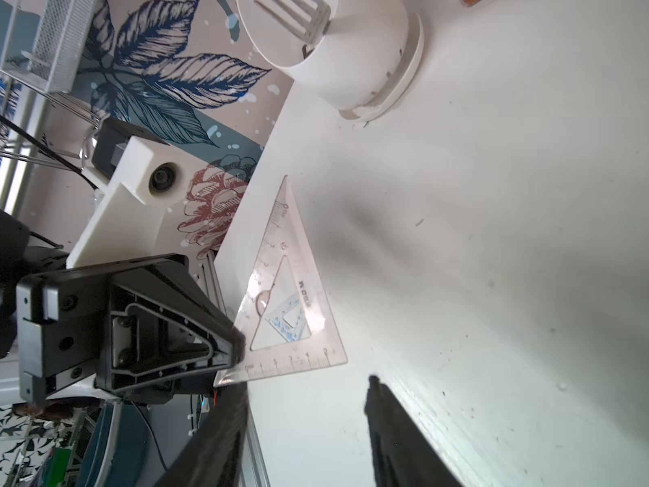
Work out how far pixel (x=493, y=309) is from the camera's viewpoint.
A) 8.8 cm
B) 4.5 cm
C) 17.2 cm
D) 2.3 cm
C
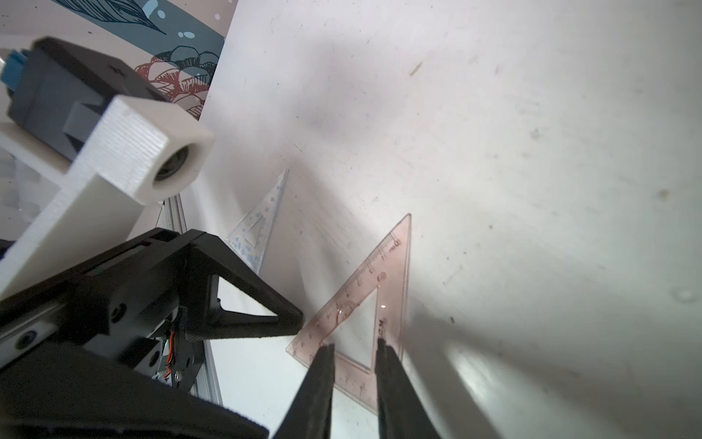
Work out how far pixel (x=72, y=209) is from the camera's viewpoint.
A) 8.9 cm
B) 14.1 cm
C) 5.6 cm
A
